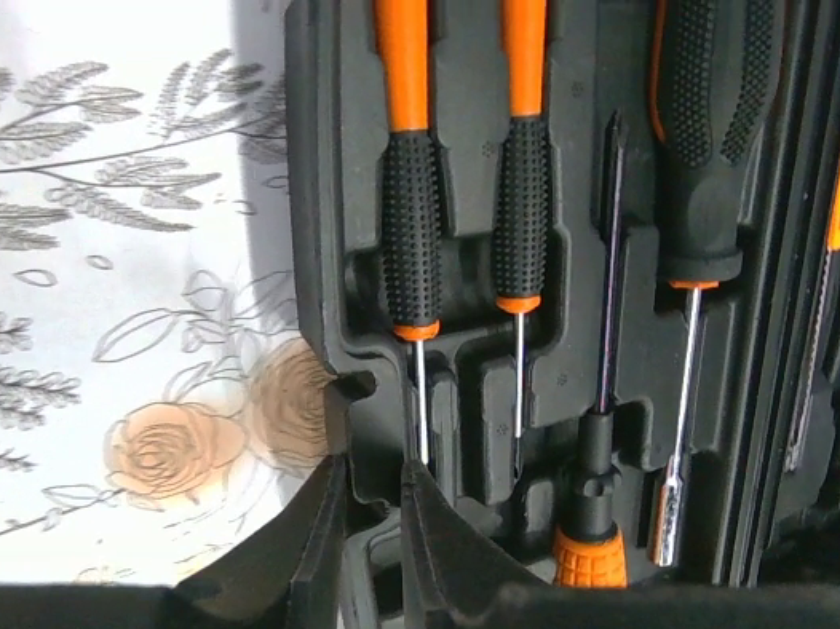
Input: Which half of the picture would contain the part of the tool case near column 767, row 522, left or right, after a flip that keeps the top and bottom edges where they are?
Output: Left
Input: Would the tool case near column 767, row 522 be on the right or left hand side of a person facing the camera head-on?
Output: Left
